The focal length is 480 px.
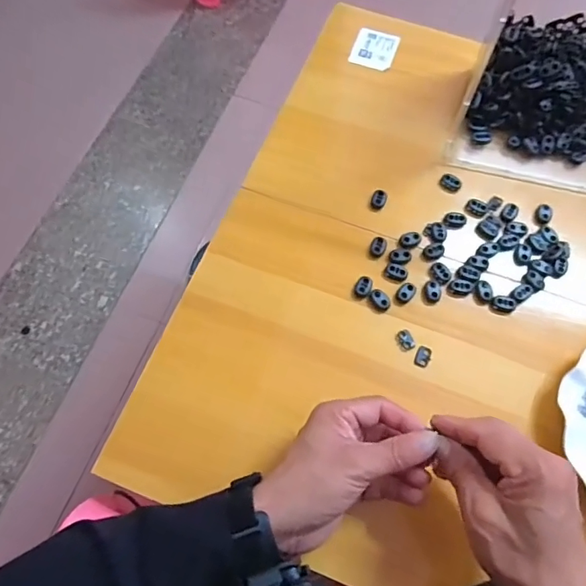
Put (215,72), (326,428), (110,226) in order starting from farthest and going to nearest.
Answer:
1. (215,72)
2. (110,226)
3. (326,428)

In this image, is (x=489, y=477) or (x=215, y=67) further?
(x=215, y=67)

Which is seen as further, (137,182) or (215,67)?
(215,67)

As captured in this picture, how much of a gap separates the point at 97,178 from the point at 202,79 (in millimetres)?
389

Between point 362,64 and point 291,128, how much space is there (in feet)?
0.389

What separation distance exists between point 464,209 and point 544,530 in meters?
0.309

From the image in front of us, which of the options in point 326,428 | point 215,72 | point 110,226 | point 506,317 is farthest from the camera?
point 215,72

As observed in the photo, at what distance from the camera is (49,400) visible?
88.9 cm

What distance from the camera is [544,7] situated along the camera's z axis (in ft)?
1.631

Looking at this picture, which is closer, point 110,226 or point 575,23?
point 575,23

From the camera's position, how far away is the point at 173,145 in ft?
3.692

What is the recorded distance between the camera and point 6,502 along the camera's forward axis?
0.822m

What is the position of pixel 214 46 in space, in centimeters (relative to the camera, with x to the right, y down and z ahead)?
(-21.1, -65.8, 128.1)

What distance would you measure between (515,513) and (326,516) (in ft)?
0.374

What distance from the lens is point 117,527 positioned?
32.4cm

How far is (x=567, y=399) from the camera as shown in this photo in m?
0.396

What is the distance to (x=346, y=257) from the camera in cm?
46.7

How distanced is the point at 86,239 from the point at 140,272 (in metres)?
0.151

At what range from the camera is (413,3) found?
144.4 centimetres

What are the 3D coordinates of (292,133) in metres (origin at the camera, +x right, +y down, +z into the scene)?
(0.000, -0.179, 0.539)

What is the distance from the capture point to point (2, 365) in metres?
0.900

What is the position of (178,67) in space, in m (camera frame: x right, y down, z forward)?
(-0.296, -0.584, 1.242)

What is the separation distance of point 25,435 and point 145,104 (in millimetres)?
795
